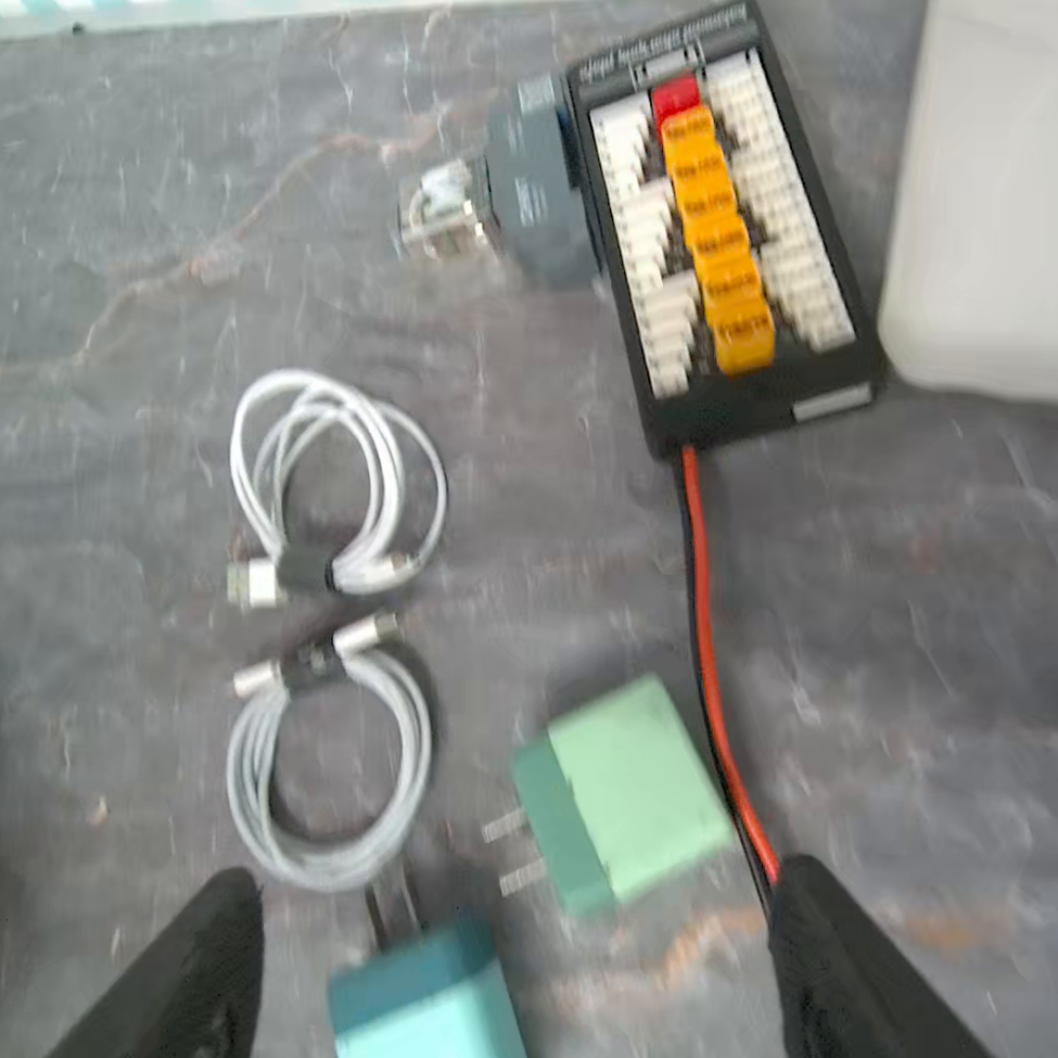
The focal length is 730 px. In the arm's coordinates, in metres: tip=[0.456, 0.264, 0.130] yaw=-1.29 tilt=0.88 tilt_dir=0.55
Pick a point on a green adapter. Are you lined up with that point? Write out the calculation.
Green adapter: pixel (614, 786)
Spot straight below the gripper: (625, 877)
Error right in the image ≈ -0.002 m
Error up in the image ≈ 0.019 m
Image right, in the arm's axes = (cos(yaw), sin(yaw)) = (cos(-1.29), sin(-1.29)) = (0.277, -0.961)
Image up, in the arm's axes = (-sin(yaw), cos(yaw)) = (0.961, 0.277)
Move = error right × image right + error up × image up = -0.002 × (0.277, -0.961) + 0.019 × (0.961, 0.277) = (0.018, 0.007) m
Goal = tip + move = (0.456, 0.264) + (0.018, 0.007) = (0.474, 0.271) m
Length of the move = √(0.018² + 0.007²) = 0.019 m
Lined up (within 0.02 m)? 0.019 < 0.02, so yes
